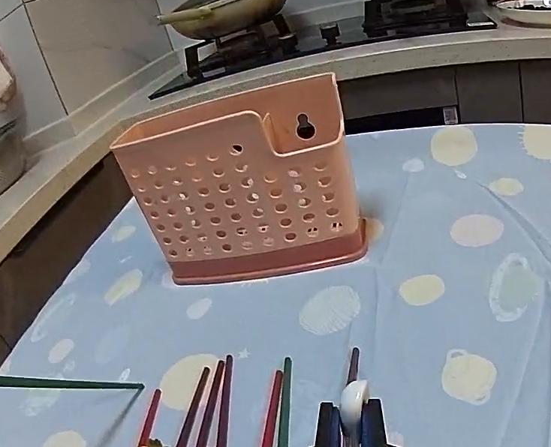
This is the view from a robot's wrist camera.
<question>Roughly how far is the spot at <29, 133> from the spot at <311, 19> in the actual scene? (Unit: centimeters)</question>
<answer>84 centimeters</answer>
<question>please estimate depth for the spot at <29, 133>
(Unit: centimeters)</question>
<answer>104 centimeters</answer>
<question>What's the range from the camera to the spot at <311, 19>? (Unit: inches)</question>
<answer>51 inches</answer>
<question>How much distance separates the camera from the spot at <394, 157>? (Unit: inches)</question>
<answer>20 inches</answer>
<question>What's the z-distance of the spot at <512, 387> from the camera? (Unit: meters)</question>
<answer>0.23 meters</answer>
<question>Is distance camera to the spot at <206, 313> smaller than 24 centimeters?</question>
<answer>no</answer>
